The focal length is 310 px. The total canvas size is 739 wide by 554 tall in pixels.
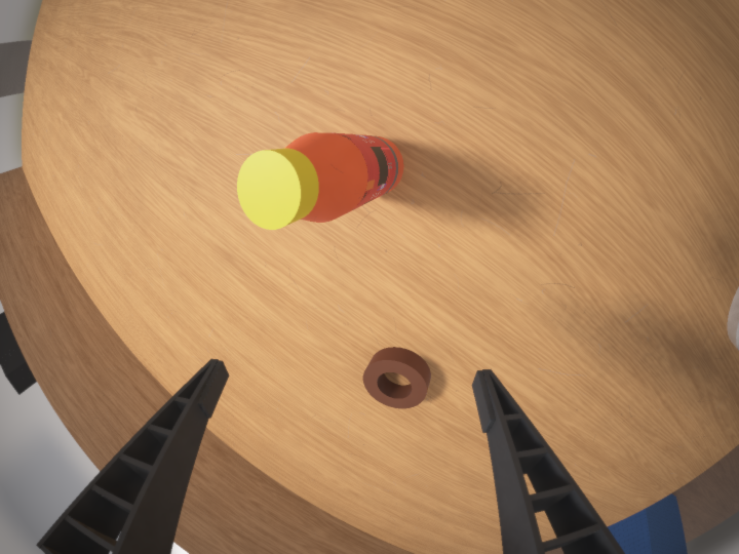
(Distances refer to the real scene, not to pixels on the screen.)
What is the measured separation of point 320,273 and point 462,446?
23.7cm

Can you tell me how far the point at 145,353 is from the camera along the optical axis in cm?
49.4

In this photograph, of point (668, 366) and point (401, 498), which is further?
point (401, 498)

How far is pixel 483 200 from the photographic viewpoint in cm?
19.2

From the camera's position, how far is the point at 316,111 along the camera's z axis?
20.5 cm

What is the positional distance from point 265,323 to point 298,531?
460 mm

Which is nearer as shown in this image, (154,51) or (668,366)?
(668,366)

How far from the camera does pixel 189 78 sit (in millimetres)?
227

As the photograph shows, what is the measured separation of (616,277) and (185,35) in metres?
0.447

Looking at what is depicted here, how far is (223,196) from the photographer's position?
266mm

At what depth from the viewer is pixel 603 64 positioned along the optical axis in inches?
4.88

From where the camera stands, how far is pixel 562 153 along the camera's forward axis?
0.526 ft

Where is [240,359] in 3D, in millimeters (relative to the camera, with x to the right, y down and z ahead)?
(-163, 104, 358)

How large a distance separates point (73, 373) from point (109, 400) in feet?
0.347

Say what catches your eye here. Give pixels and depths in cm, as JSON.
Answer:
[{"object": "bottle", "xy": [317, 177], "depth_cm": 11.1}]

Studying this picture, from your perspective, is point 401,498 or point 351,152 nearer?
point 351,152

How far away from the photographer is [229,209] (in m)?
0.269

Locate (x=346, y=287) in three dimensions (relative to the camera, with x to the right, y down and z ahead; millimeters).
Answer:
(-19, 9, 258)
